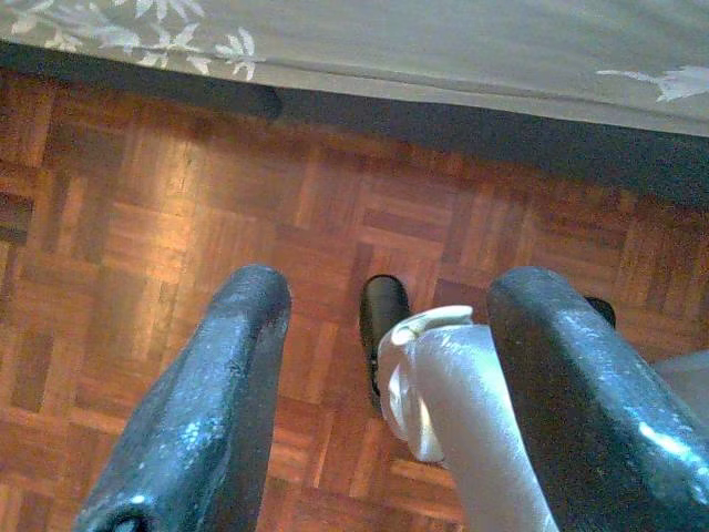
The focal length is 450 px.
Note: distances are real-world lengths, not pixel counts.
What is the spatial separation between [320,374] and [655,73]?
1.799ft

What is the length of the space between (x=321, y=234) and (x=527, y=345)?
602mm

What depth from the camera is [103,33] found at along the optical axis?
40.0 cm

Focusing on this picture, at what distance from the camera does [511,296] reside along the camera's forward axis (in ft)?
0.311

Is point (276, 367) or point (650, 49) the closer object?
point (276, 367)

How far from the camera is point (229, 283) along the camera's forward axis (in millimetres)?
91

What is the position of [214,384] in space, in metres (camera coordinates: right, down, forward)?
(-0.019, 0.016, 0.061)

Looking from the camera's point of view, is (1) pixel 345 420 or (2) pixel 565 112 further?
(1) pixel 345 420

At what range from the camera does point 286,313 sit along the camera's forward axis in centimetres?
9.8

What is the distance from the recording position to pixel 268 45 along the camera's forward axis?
1.219 ft

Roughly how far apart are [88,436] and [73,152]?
0.449 metres

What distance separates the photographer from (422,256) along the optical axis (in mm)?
671

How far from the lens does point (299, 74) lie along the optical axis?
0.400m

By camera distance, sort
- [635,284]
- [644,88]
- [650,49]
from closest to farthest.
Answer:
[650,49] → [644,88] → [635,284]

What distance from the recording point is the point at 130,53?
42.2 cm

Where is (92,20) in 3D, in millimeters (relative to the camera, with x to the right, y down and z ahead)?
(-231, -216, 386)

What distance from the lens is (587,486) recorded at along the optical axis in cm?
6.5

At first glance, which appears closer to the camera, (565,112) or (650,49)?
(650,49)

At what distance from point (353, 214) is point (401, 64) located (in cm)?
33.0

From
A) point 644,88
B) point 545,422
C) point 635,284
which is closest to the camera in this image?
point 545,422

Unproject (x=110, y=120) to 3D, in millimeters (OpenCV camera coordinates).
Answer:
(-375, -223, 672)

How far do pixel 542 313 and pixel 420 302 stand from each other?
601 mm

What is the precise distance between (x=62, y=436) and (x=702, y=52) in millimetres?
914
